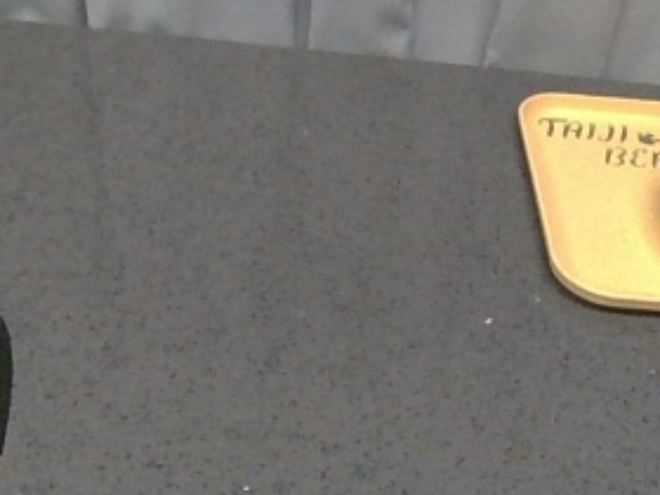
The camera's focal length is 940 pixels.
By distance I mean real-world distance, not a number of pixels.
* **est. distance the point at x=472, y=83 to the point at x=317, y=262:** 26cm
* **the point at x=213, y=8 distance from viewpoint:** 74cm
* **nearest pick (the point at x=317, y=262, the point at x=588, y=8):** the point at x=317, y=262
